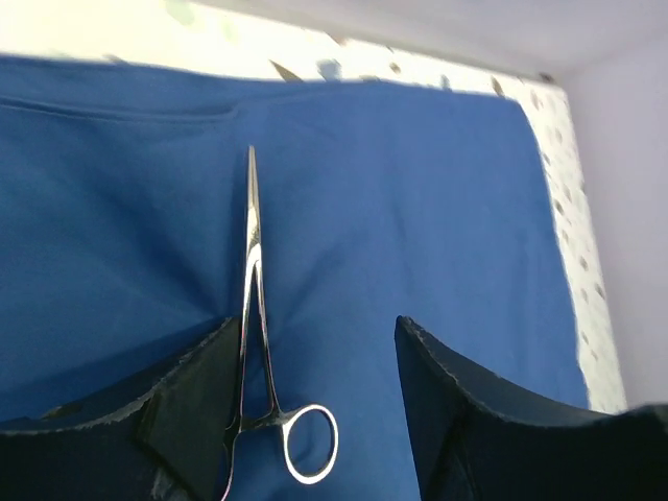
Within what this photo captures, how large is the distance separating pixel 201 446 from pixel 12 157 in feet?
0.302

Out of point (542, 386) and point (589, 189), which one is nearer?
point (542, 386)

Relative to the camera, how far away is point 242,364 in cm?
14.7

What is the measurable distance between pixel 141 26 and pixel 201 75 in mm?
24

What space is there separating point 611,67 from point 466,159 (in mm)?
373

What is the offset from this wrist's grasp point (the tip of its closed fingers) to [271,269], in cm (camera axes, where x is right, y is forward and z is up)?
(-2.0, 1.6, 1.8)

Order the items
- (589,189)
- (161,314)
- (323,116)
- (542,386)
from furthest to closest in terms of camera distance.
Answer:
(589,189)
(542,386)
(323,116)
(161,314)

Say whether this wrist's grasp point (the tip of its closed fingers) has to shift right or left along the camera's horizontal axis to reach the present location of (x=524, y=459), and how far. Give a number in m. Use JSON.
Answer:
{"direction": "right", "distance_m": 0.032}

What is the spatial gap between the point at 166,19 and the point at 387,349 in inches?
6.82

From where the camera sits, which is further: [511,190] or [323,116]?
[511,190]

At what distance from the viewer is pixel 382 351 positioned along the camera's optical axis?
0.676 feet

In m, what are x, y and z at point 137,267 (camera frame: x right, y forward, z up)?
(-0.064, 0.127, -0.004)

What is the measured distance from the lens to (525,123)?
392mm

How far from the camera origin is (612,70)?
513 mm

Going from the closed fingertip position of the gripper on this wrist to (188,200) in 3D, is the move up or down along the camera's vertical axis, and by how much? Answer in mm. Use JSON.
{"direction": "up", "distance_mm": 43}

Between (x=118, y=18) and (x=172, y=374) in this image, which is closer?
(x=172, y=374)

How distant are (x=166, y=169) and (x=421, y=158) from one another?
0.162m

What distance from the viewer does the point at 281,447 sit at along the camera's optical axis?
15.4 cm

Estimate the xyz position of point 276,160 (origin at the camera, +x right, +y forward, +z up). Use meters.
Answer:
(-0.027, 0.172, 0.040)

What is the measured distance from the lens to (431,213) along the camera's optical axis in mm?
254

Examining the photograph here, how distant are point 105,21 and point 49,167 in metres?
0.056

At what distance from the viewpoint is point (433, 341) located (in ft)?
0.369

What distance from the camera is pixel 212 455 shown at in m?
0.111

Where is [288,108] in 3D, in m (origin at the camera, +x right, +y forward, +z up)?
(-0.023, 0.181, 0.065)

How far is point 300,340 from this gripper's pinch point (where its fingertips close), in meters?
0.026

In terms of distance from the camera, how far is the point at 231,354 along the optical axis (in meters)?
0.132

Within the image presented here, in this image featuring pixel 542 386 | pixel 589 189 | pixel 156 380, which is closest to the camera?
pixel 156 380
